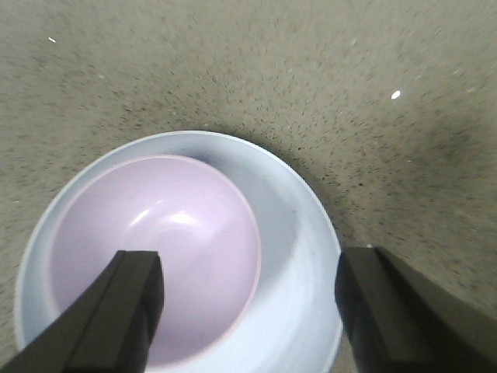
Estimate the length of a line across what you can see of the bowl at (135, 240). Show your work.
Physical size ~ 13.1 cm
Opposite edges: (67, 206), (250, 299)
Apparent size = sqrt((250 - 67)**2 + (299 - 206)**2) = 205 px
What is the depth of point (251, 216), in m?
0.241
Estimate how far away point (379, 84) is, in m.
0.344
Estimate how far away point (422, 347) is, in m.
0.074
